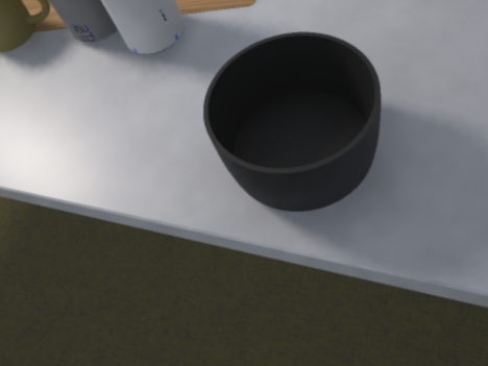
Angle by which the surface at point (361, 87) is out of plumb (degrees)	3
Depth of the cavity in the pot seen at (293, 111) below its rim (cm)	7.2
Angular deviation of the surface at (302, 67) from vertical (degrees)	4
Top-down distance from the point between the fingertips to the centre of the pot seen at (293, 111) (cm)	24.7
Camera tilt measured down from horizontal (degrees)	58
